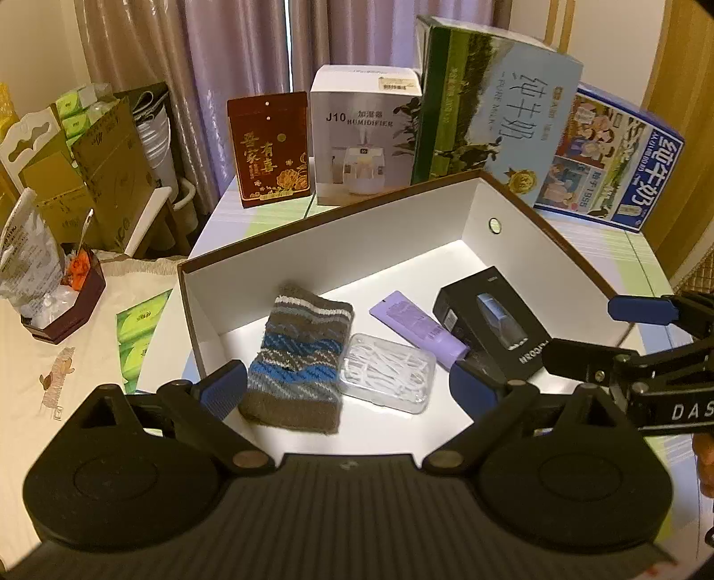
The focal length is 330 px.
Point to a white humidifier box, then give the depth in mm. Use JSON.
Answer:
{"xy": [366, 133], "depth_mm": 388}

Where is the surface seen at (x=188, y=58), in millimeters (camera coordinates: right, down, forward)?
(-657, -919, 1011)

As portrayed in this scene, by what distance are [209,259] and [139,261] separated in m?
0.676

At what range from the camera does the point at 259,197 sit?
0.470m

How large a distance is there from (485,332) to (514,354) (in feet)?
0.122

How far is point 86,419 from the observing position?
62mm

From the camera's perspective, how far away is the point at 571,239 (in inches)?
17.79

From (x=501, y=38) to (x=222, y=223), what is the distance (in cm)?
44.5

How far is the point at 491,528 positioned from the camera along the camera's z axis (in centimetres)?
3.9

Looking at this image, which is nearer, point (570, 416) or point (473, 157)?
point (570, 416)

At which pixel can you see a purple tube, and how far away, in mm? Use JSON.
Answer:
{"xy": [418, 328], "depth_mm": 330}

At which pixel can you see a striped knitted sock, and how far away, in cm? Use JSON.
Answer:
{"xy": [298, 358], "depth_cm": 30.9}

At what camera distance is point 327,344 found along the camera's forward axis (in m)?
0.313

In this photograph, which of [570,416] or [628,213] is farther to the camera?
[628,213]

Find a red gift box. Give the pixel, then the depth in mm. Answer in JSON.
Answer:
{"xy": [270, 149], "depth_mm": 417}

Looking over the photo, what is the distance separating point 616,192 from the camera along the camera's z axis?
0.424 metres

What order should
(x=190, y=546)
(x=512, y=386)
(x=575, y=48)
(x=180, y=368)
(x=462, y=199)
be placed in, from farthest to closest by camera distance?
1. (x=575, y=48)
2. (x=462, y=199)
3. (x=180, y=368)
4. (x=512, y=386)
5. (x=190, y=546)

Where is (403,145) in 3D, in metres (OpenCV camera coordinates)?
(0.070, -0.176, 0.398)

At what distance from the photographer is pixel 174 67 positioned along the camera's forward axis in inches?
39.67

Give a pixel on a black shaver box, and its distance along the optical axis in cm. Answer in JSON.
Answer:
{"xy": [490, 326], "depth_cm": 30.4}

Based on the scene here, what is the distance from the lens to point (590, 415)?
71 millimetres

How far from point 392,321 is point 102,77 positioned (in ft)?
5.742
